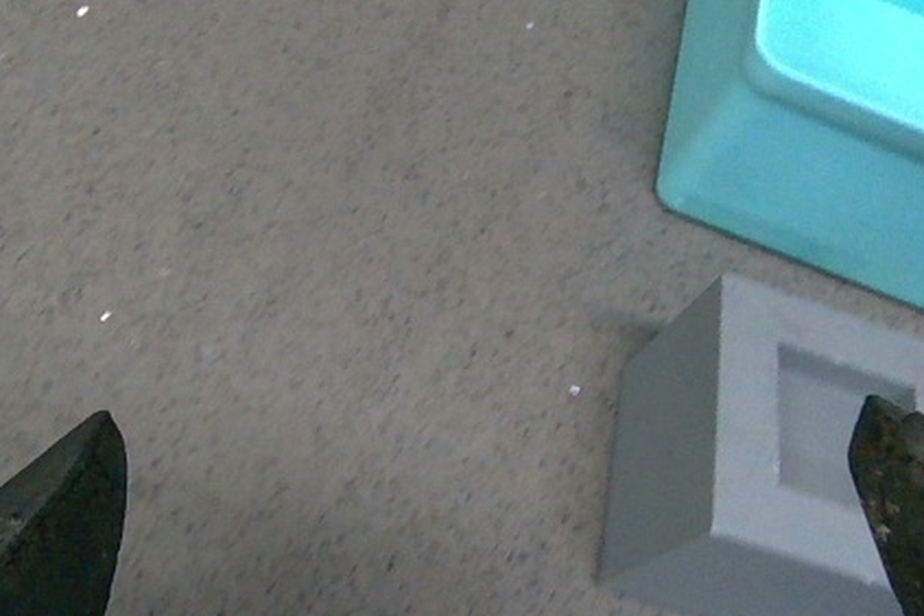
**what move, relative to the hand itself, reaches the square-recess cube located at (x=735, y=516)
(in inches)**
3.4 right, 4.6 down, 4.0 forward

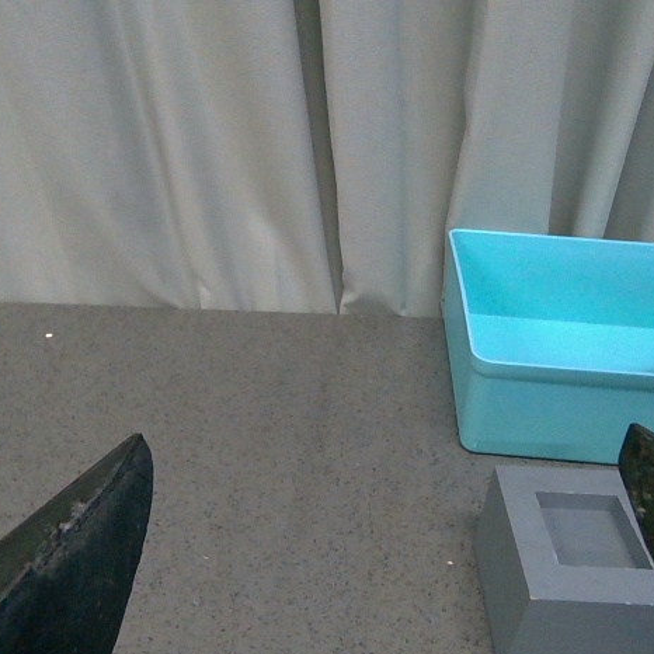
**what move, relative to the hand itself, reaches the box located at (x=574, y=597)
(in inches)**
4.6 right, 7.3 down, 4.0 forward

